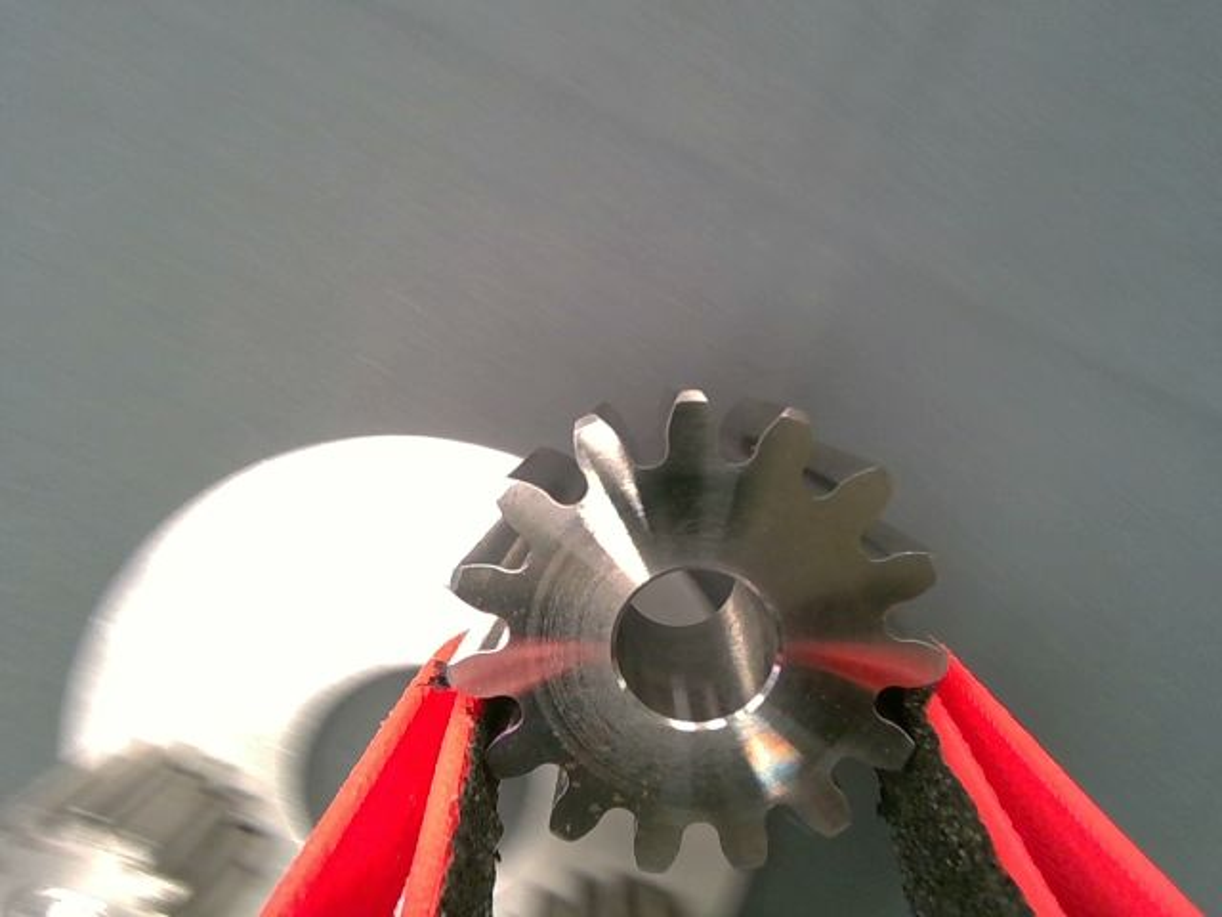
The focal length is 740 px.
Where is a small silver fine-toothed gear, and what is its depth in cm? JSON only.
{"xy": [697, 654], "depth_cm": 8.4}
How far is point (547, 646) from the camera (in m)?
0.073
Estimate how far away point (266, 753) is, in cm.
14.6
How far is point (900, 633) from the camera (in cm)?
7.4
